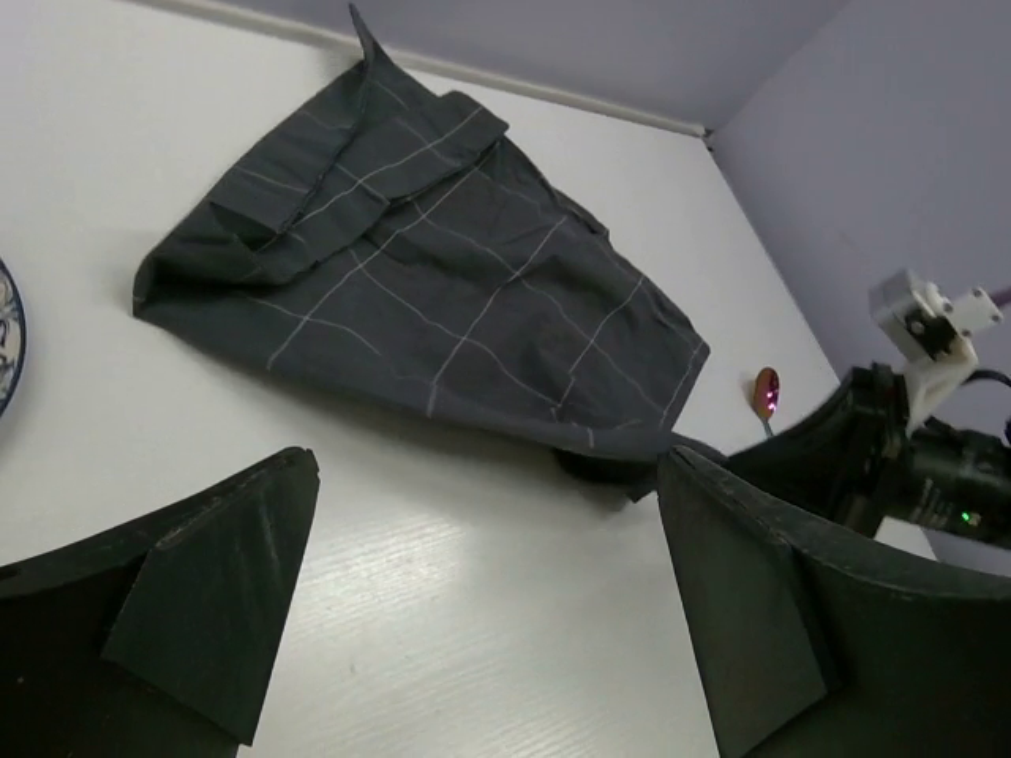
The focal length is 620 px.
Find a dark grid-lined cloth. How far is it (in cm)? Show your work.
Location: (384, 253)
Opposite edges: (242, 159), (640, 460)
Apparent size = √((640 − 242)² + (460 − 159)²) = 499 px
Physical size ≈ 36.0 cm
Depth = focal length × physical size ÷ apparent size = 620 × 36.0 ÷ 499 = 44.7 cm
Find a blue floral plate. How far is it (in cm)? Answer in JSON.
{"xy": [11, 311], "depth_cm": 30.8}
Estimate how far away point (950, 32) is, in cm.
69.2
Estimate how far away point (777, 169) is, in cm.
86.9
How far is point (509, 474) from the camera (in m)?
0.44
